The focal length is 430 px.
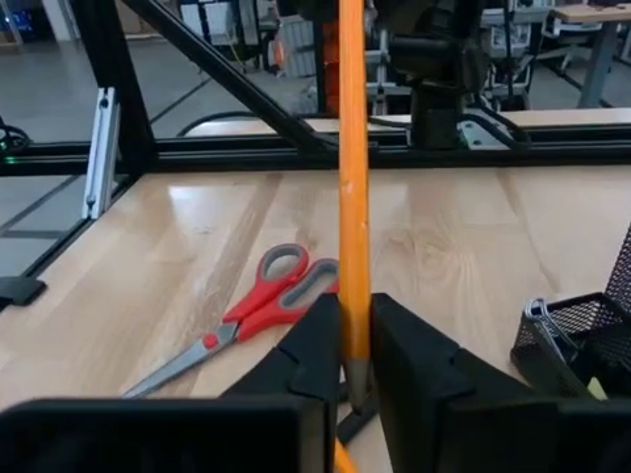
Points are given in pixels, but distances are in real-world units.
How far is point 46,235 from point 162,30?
196.5cm

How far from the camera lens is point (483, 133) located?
1.538 feet

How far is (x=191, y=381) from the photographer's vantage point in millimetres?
259

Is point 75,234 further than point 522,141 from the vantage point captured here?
No

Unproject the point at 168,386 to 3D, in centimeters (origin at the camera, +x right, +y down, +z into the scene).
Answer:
(-9.0, 9.2, 25.7)

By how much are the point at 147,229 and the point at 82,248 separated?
62mm

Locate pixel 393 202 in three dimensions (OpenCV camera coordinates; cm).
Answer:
(7.7, -3.3, 41.8)

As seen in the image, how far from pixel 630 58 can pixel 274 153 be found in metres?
4.079

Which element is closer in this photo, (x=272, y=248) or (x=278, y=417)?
(x=278, y=417)

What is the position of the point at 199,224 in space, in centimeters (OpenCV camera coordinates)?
(-11.4, -1.2, 41.5)

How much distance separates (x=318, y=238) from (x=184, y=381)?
0.170m

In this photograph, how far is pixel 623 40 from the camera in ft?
11.213

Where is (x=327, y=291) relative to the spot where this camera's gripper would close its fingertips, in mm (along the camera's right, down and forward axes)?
(0, 21, 202)

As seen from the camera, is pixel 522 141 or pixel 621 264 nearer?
pixel 621 264

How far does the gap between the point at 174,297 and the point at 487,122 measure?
36.6cm

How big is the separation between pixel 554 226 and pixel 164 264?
1.101 feet

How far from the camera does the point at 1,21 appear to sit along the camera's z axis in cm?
454.6

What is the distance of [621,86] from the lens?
110.58 inches

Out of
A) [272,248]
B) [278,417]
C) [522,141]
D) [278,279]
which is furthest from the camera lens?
[522,141]

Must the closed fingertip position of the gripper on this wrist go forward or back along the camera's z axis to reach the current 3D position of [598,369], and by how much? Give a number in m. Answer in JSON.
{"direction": "forward", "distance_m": 0.112}

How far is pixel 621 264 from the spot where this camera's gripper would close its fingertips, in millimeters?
192

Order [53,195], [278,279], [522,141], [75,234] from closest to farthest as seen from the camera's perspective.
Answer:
[278,279] → [75,234] → [522,141] → [53,195]

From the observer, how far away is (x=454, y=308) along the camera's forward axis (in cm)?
29.4

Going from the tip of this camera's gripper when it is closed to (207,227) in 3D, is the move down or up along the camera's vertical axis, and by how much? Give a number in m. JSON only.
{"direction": "up", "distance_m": 0.027}

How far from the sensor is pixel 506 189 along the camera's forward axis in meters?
0.422

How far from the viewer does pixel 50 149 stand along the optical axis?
0.571 metres

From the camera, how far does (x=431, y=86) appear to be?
1.442 ft
